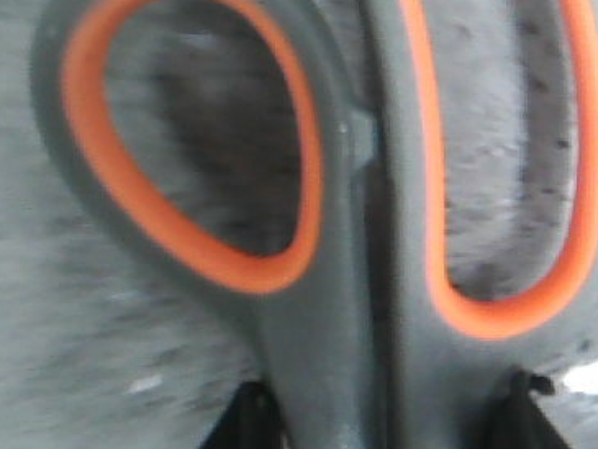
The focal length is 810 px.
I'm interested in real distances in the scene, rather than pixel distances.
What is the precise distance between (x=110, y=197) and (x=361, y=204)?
0.034m

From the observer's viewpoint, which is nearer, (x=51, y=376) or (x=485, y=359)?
(x=485, y=359)

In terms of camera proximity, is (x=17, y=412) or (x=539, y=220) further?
(x=17, y=412)

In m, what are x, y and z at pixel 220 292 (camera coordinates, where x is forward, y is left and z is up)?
(0.112, 0.011, -0.009)

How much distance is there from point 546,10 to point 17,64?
8.7cm

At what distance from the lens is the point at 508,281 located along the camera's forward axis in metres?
0.134

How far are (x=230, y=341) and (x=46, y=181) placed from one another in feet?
0.136

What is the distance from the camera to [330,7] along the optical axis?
12.9 centimetres

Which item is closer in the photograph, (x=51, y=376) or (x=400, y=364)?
(x=400, y=364)

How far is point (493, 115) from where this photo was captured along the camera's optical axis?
12.9 centimetres

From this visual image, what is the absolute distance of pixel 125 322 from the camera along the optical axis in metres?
0.147

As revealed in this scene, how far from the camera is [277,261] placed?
0.361ft

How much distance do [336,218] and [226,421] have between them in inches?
1.13

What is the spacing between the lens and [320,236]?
10.7 centimetres

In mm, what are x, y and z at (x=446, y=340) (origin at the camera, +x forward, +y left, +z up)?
(107, -20, -16)

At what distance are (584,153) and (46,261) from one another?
0.092 m

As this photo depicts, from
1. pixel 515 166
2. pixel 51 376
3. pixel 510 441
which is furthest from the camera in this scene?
pixel 51 376

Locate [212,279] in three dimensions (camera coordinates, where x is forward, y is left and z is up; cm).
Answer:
(11.2, 1.2, -0.7)

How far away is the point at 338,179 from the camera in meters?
0.106

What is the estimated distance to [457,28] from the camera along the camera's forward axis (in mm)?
127

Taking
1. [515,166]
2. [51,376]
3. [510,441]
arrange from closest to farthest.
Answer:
1. [510,441]
2. [515,166]
3. [51,376]

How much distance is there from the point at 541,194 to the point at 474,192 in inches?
0.44

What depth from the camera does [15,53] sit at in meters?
0.139
